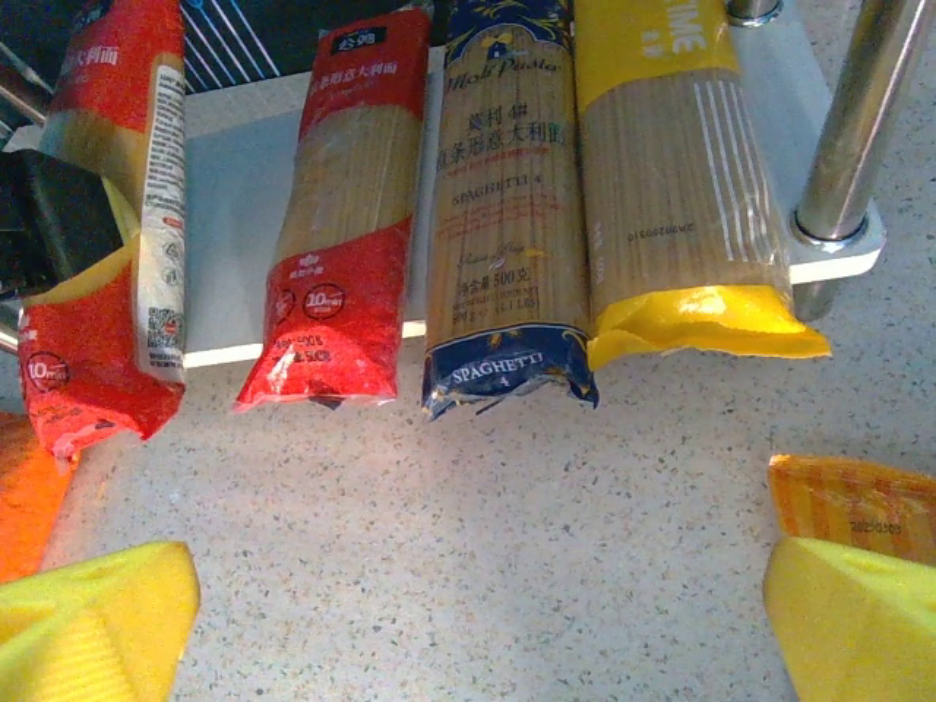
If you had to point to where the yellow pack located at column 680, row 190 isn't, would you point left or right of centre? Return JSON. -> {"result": "left"}
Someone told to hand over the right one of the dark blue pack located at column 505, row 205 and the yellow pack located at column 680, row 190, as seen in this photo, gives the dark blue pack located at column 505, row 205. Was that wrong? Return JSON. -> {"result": "yes"}
